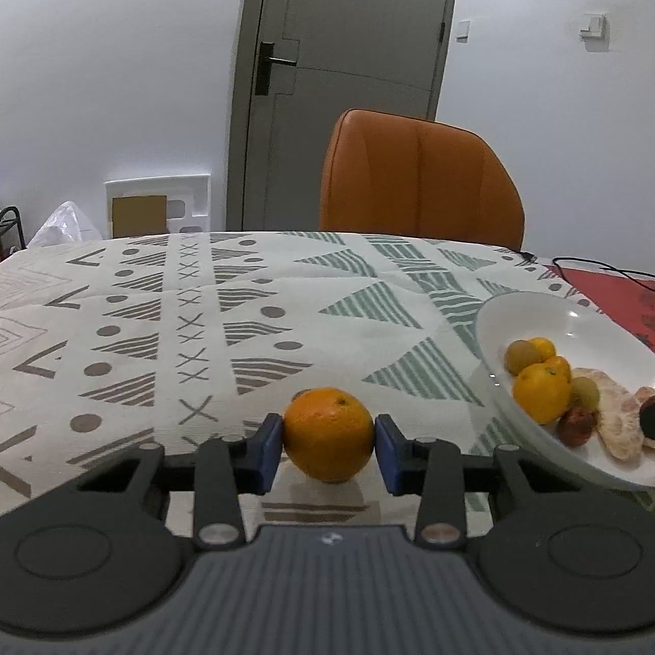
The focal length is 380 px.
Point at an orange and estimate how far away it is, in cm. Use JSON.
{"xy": [327, 426], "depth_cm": 13.7}
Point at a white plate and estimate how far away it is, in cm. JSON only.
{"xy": [587, 338], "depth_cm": 28.0}
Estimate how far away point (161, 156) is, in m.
1.318
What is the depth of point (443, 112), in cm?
142.1
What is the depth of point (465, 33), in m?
1.146
